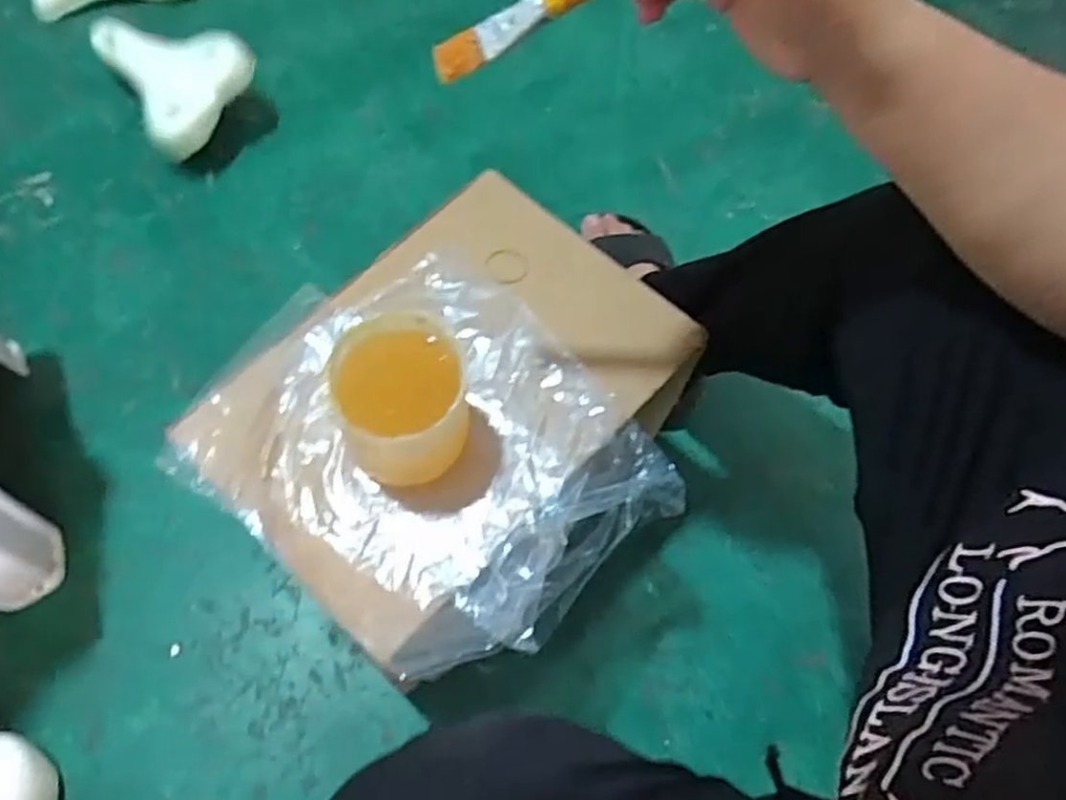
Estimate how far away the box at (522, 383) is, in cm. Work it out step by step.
Opposite edges: (307, 592), (635, 277)
True size ≈ 34.6 cm
Size in pixels = √((635 - 307)² + (592 - 277)²) = 455 px
Focal length ≈ 750 px
Depth = focal length · true size / size in pixels = 750 · 34.6 / 455 = 57.0 cm
